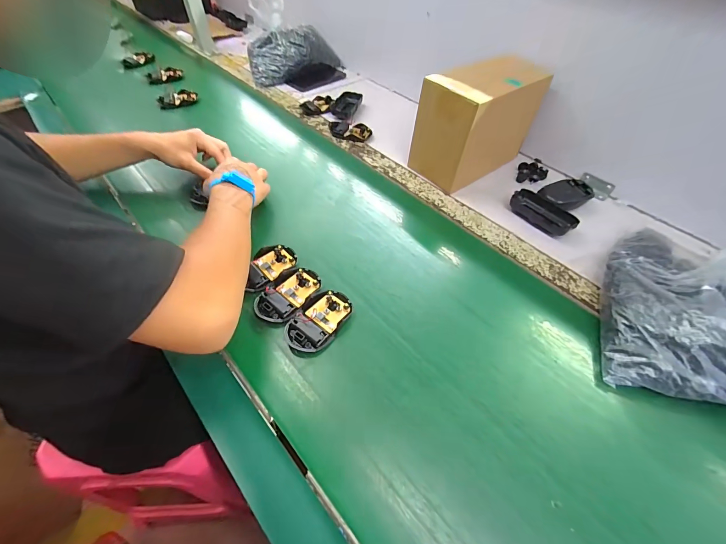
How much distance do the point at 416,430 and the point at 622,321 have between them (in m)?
0.291

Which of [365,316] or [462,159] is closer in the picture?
[365,316]

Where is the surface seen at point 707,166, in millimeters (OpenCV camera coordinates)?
(629, -193, 589)

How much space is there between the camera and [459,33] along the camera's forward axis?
1.175 m

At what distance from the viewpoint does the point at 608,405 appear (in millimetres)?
367

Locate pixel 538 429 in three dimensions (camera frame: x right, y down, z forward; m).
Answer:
(0.192, 0.172, 0.352)

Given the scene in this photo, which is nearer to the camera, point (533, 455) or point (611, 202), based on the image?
point (533, 455)

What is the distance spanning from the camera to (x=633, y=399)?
382 millimetres

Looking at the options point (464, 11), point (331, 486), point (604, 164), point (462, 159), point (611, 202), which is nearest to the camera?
point (331, 486)

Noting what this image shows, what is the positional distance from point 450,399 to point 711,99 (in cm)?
75.3

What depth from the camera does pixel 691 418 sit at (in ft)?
1.235

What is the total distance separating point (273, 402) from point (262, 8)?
3.115ft

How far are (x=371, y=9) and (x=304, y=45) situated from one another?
0.583 meters

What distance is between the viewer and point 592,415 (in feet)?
1.188

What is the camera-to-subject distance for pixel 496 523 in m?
0.295

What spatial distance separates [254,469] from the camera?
31.7cm

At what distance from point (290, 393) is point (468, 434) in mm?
199

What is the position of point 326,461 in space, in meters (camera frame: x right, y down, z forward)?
(-0.037, 0.194, 0.331)

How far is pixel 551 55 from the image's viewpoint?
0.976 meters

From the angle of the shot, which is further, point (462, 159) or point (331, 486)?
point (462, 159)

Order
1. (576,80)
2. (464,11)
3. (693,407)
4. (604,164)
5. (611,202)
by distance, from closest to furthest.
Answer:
(693,407), (611,202), (604,164), (576,80), (464,11)

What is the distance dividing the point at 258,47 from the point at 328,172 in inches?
20.76

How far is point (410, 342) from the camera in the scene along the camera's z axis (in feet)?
1.349
